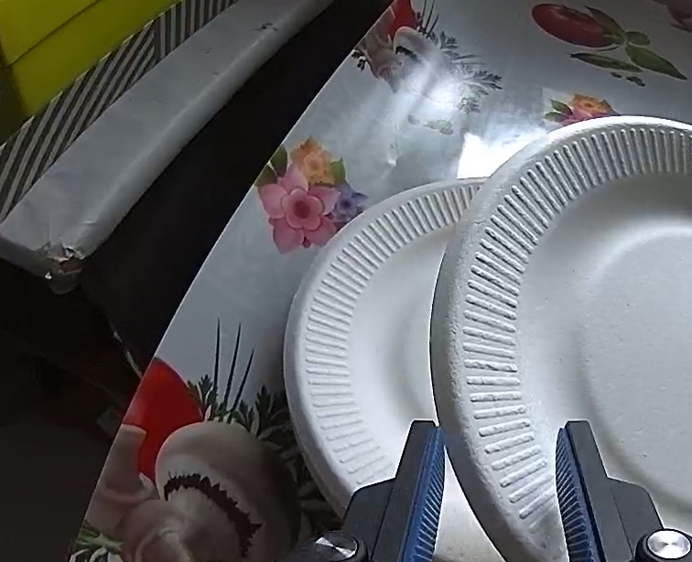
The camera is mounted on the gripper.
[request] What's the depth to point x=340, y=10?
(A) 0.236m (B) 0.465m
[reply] (B)
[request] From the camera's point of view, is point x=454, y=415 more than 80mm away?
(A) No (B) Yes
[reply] (B)
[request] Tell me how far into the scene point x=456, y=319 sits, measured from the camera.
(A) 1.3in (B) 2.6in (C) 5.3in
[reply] (C)
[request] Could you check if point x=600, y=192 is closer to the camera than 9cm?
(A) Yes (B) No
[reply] (B)
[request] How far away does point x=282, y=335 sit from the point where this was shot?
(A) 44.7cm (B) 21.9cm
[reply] (B)
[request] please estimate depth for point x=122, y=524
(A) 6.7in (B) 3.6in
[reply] (A)
